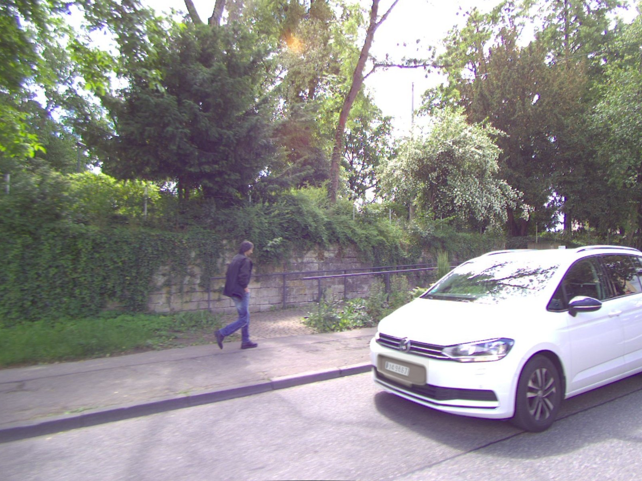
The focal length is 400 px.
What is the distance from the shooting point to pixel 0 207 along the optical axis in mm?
6829

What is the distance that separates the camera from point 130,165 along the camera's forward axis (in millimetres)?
9456

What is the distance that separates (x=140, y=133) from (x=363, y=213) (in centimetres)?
666

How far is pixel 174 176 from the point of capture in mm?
9884

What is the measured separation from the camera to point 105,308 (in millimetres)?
7518

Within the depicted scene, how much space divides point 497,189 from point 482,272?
11701mm

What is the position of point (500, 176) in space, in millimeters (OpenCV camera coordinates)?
(6768, -2316, 15039)

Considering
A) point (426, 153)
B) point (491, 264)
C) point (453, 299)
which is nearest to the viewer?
point (453, 299)

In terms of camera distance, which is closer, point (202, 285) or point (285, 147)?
point (202, 285)

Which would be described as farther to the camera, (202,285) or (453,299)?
(202,285)

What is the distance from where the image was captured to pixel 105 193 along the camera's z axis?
851 centimetres

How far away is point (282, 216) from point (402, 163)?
609 cm

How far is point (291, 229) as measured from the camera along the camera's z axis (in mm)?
10220

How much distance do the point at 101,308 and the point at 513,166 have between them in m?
16.6

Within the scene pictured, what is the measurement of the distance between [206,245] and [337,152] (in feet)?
17.3

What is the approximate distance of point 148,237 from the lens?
27.1 ft

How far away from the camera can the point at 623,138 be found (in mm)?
16149

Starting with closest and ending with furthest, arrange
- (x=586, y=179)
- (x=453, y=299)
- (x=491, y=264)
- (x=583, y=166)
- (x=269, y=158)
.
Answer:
(x=453, y=299), (x=491, y=264), (x=269, y=158), (x=586, y=179), (x=583, y=166)

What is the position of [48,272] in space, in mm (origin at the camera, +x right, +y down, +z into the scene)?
(-4986, 569, 7120)

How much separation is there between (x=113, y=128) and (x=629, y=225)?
75.0ft

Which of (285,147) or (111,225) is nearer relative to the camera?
(111,225)

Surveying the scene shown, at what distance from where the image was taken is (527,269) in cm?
637

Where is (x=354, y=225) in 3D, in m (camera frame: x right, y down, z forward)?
(0.98, -0.42, 11.56)
